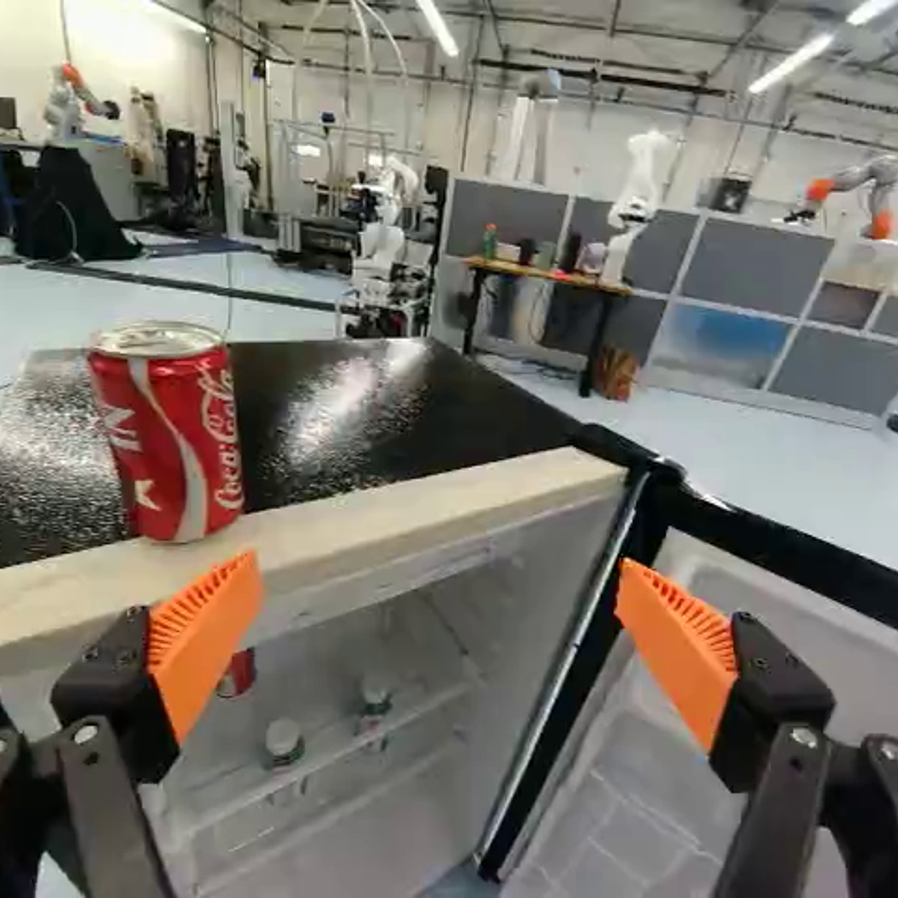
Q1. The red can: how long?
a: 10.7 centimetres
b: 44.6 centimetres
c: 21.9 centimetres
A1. a: 10.7 centimetres

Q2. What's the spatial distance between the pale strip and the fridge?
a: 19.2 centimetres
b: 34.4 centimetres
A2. a: 19.2 centimetres

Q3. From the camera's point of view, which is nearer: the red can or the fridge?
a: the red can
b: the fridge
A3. a: the red can

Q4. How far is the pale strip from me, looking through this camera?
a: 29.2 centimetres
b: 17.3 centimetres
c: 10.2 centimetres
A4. a: 29.2 centimetres

